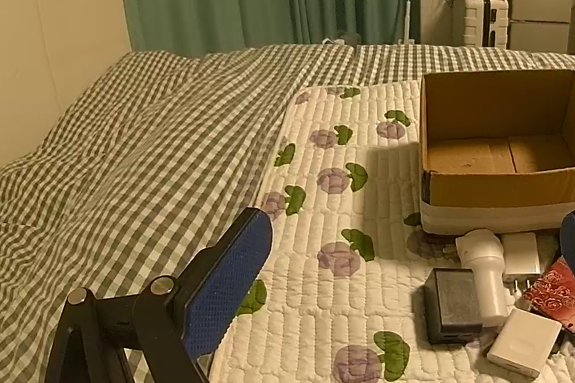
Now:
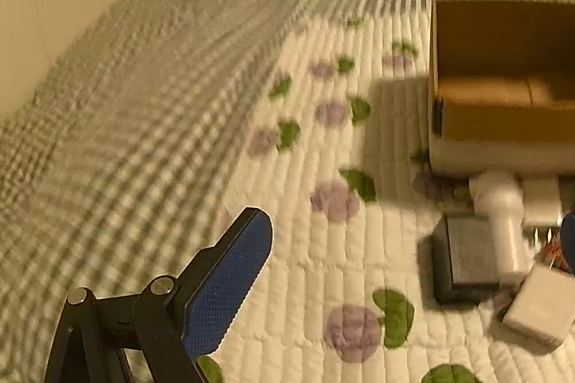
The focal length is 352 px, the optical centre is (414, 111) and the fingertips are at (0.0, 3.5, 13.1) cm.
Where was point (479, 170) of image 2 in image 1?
[464, 230]
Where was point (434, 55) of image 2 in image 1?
[423, 126]
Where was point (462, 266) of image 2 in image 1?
[450, 312]
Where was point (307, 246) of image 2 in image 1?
[316, 297]
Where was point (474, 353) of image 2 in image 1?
out of view
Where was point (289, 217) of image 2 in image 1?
[299, 272]
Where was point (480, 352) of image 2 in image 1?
out of view
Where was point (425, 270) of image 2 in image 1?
[419, 317]
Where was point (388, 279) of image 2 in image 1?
[387, 324]
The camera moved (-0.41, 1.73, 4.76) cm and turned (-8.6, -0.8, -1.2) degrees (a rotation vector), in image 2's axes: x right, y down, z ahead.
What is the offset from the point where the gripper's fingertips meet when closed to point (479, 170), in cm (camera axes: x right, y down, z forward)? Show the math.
Match in image 1: (464, 230)
Lens distortion: too large to triangulate
Depth: about 30.5 cm
Right of the camera: about 5.8 cm
Down from the camera: about 5.2 cm
Offset = (right, down, depth) - fingertips = (5.8, 5.2, 30.5) - (0.0, 3.5, 13.1) = (5.8, 1.7, 17.4) cm
Between the fingers? no
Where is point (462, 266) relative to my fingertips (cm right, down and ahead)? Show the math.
Match in image 1: (450, 312)
Lens distortion: too large to triangulate
Depth: about 22.8 cm
Right of the camera: about 3.4 cm
Down from the camera: about 10.9 cm
Offset = (right, down, depth) - fingertips = (3.4, 10.9, 22.8) - (0.0, 3.5, 13.1) = (3.4, 7.4, 9.7) cm
Between the fingers? no
